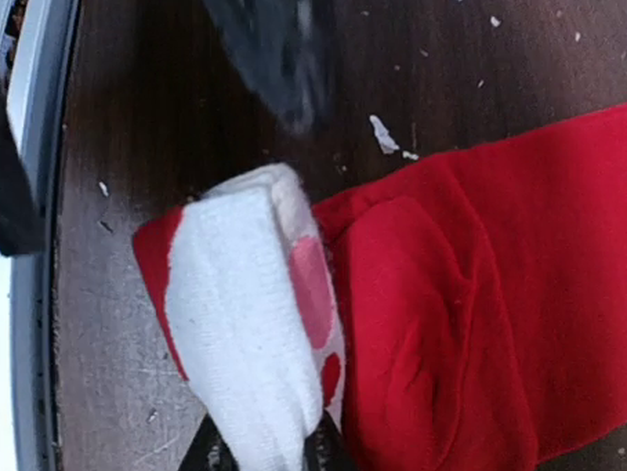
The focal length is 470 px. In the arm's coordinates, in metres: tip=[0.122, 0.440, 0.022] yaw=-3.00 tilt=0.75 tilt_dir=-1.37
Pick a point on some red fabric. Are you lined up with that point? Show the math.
Red fabric: at (518, 272)
Spot straight below the gripper: (269, 430)
Gap right in the image ~ 0.063 m
Gap up in the image ~ 0.032 m
Image right, in the arm's axes = (cos(yaw), sin(yaw)) = (cos(-3.00), sin(-3.00)) = (-0.990, -0.141)
Image up, in the arm's axes = (-sin(yaw), cos(yaw)) = (0.141, -0.990)
Move = gap right * image right + gap up * image up = 0.063 * (-0.990, -0.141) + 0.032 * (0.141, -0.990) = (-0.058, -0.041) m
Target = tip + move = (0.122, 0.440) + (-0.058, -0.041) = (0.064, 0.399) m
Length of the move = sqrt((-0.058)**2 + (-0.041)**2) = 0.071 m
Lined up (within 0.02 m)? 0.071 >= 0.02, so no
